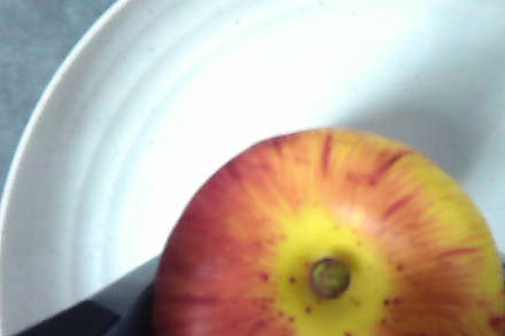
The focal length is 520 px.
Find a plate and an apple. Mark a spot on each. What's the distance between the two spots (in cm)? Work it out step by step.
Plate: at (444, 28), depth ~ 15.1 cm
Apple: at (329, 260), depth ~ 8.8 cm
Offset in the image plane ~ 6.4 cm
Depth offset = 15.1 - 8.8 = 6.3 cm
Distance = sqrt(offset in the image plane**2 + depth offset**2) = sqrt(6.4**2 + 6.3**2) = 9.0 cm
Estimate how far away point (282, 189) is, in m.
0.091
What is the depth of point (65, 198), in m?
0.150
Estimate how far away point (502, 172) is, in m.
0.156
